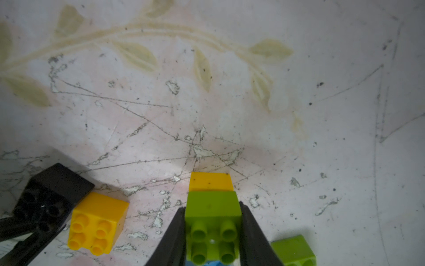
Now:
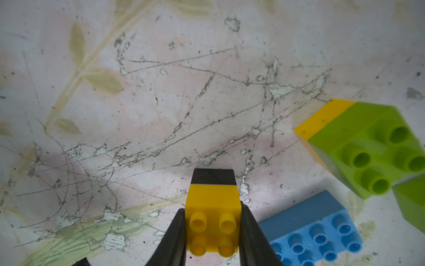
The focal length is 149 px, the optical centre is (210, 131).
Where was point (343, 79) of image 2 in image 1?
[251, 158]
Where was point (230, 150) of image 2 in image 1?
[151, 188]
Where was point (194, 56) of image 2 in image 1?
[131, 100]
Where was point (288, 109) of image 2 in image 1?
[207, 168]
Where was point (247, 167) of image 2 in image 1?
[163, 205]
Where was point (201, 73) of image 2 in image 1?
[136, 117]
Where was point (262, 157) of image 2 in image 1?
[178, 200]
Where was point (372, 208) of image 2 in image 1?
hidden
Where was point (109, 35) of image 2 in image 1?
[44, 50]
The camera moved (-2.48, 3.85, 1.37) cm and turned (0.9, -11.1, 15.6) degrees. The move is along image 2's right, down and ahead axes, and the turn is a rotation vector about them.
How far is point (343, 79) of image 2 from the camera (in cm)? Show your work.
In image 1: (251, 158)
Lens distortion: small
With the camera's turn undone = (251, 158) rotated by (-0.9, 11.1, -15.6) degrees = (291, 146)
Shift in y = 146 - 79 = 67 px
Pixels from centre = 146 - 131 = 15 px
Depth = (focal length * move down - pixels from centre * move ahead) / shift = (149 * 3.85 - 15 * 1.37) / 67 = (573.65 - 20.55) / 67 = 553.1 / 67 = 8.3 cm
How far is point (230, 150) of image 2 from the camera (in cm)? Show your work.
In image 1: (151, 188)
Lens distortion: small
With the camera's turn undone = (151, 188) rotated by (-0.9, 11.1, -15.6) degrees = (199, 198)
Shift in y = 198 - 150 = 48 px
Pixels from centre = 198 - 131 = 67 px
Depth = (focal length * move down - pixels from centre * move ahead) / shift = (149 * 3.85 - 67 * 1.37) / 48 = (573.65 - 91.79) / 48 = 481.86 / 48 = 10.0 cm
